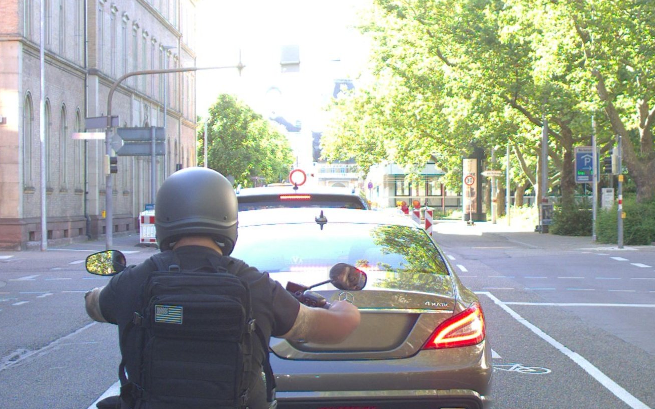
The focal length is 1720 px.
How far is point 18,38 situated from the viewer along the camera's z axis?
48.4m

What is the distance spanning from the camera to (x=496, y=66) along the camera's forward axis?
69.6 metres

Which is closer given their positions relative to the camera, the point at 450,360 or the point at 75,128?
the point at 450,360

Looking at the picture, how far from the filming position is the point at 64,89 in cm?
5349

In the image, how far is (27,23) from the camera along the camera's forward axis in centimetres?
4840

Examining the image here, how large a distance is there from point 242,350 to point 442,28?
2808 inches

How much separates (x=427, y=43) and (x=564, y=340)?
189ft

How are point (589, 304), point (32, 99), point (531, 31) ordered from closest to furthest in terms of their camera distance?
point (589, 304) < point (32, 99) < point (531, 31)

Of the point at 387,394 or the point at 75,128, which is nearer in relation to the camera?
the point at 387,394

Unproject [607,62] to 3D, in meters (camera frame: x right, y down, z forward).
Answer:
(9.04, -4.54, 55.38)

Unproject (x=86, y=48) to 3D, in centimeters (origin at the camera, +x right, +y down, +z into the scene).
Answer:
(-806, -519, 5781)

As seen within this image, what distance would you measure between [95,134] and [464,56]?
1098 inches

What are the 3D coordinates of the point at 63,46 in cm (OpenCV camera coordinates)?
(-826, -488, 5399)

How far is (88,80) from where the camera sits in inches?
2282

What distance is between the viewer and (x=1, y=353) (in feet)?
56.4

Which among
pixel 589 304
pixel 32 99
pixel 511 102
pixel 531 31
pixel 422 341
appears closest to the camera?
pixel 422 341

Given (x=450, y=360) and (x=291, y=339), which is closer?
(x=291, y=339)

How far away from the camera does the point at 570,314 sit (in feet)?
74.5

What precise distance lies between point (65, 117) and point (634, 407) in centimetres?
4309

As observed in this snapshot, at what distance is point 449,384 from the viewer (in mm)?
9184

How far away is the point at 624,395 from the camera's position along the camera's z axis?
13263 mm

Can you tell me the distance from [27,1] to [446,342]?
1617 inches

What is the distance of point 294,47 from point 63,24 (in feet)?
25.0
